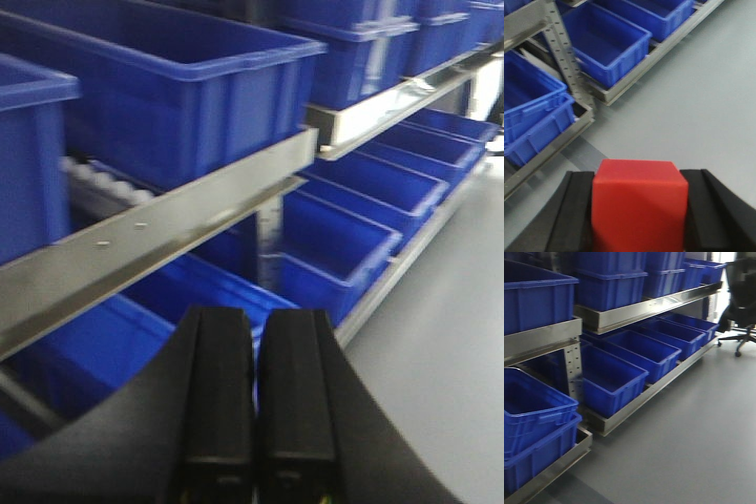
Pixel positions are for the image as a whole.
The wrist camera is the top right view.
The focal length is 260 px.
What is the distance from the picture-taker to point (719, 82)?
1.58 metres

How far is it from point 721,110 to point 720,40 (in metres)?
0.59

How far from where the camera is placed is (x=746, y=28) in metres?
1.82

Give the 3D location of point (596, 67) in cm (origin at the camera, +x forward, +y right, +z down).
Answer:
(121.7, -15.6, -27.6)

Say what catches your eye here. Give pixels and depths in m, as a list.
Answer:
- floor [731,105]: 1.489 m
- red cube [638,197]: 0.094 m

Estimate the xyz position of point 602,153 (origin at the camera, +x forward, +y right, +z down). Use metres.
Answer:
(1.362, -0.140, 0.141)

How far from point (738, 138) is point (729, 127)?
0.07 meters

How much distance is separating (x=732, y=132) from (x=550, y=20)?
3.442 feet

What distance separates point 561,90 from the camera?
1.01 m

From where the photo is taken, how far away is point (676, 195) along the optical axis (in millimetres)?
95

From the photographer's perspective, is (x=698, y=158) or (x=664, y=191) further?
(x=698, y=158)

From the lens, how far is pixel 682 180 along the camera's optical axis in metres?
0.10

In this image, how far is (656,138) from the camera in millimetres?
1403

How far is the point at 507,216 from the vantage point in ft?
3.96

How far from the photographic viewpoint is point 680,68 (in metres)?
1.65

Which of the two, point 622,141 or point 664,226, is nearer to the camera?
point 664,226

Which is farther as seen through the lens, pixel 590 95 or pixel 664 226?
pixel 590 95

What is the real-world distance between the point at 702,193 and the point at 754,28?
80.74 inches
